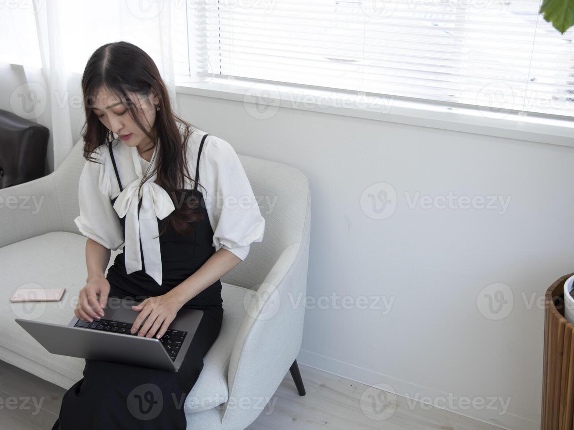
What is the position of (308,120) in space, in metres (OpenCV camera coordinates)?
(0.07, -0.31, 1.76)

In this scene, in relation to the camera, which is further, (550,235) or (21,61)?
(21,61)

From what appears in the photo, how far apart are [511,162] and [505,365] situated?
66cm

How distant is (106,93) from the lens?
132 cm

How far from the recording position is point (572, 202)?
1458 mm

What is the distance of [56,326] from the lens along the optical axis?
123cm

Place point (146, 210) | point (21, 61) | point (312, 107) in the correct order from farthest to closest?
point (21, 61) → point (312, 107) → point (146, 210)

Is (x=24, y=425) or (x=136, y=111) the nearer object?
(x=136, y=111)

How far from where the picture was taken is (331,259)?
1.88m

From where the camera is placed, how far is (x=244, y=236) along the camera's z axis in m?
1.49

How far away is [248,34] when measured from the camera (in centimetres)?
187

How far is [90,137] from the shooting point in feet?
4.93

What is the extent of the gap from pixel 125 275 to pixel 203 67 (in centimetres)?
87

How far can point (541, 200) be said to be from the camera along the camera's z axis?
1498mm

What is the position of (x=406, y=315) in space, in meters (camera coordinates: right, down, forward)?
(0.41, 0.34, 1.81)

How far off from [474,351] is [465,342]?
0.13 ft

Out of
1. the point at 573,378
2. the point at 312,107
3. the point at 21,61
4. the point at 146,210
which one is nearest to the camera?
the point at 573,378

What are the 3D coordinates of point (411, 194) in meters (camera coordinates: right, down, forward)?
(0.39, -0.07, 1.67)

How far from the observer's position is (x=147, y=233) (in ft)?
4.88

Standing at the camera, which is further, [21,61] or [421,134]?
[21,61]

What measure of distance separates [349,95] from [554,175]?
26.4 inches

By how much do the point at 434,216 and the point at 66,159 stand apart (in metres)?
1.47

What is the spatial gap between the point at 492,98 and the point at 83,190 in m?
1.21
